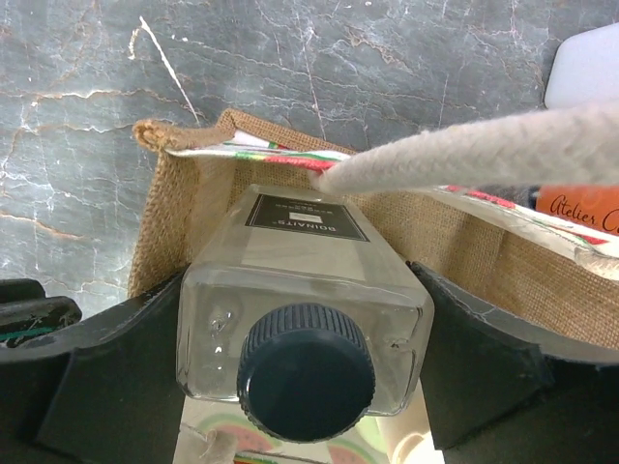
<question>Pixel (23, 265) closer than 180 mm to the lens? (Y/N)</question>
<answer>N</answer>
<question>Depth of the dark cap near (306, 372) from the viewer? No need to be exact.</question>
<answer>88 mm</answer>
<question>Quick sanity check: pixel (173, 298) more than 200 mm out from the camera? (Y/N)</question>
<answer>N</answer>
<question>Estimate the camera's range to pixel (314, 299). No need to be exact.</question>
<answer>102 mm</answer>
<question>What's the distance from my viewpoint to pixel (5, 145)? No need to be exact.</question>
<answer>240 mm</answer>
